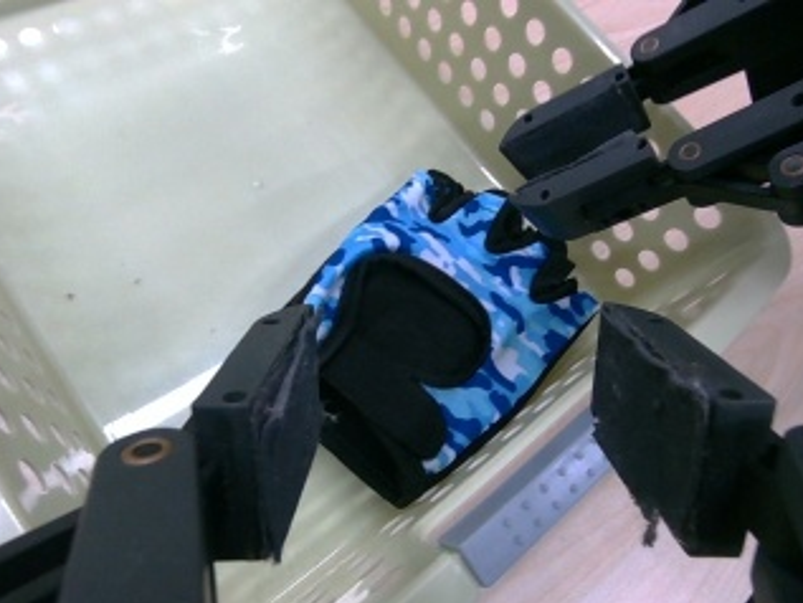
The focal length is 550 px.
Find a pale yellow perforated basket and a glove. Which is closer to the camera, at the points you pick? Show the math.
Pale yellow perforated basket: at (140, 150), depth ≈ 22.2 cm
Glove: at (454, 310), depth ≈ 19.5 cm
Compare the depths: 19.5 < 22.2
Closer to the camera: glove
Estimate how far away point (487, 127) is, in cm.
24.4
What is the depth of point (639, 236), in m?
0.211
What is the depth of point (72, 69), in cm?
22.8
